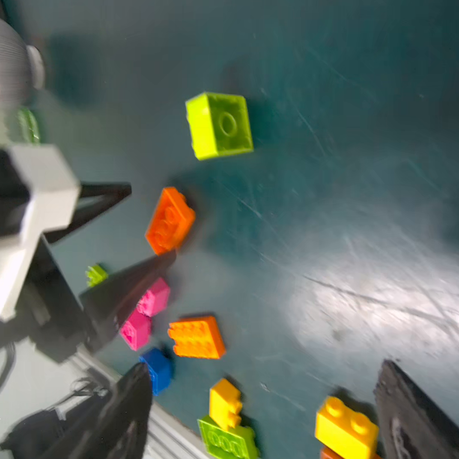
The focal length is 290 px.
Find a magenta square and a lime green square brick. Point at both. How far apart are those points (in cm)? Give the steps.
Magenta square: at (152, 304), depth ≈ 28.9 cm
Lime green square brick: at (217, 113), depth ≈ 16.7 cm
Difference in the image plane ≈ 16.1 cm
Depth difference = 28.9 - 16.7 = 12.2 cm
Distance = √(difference in the image plane² + depth difference²) = √(16.1² + 12.2²) = 20.2 cm
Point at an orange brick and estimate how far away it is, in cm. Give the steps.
Position in the image: (195, 334)
Edge pixels: (194, 318), (198, 357)
Size in pixels = √((198 - 194)² + (357 - 318)²) = 39 px
Physical size ≈ 3.7 cm
Distance = focal length × physical size / size in pixels = 290 × 3.7 / 39 = 27.5 cm
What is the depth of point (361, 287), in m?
0.159
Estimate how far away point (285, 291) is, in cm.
19.6
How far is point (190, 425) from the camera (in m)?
0.331
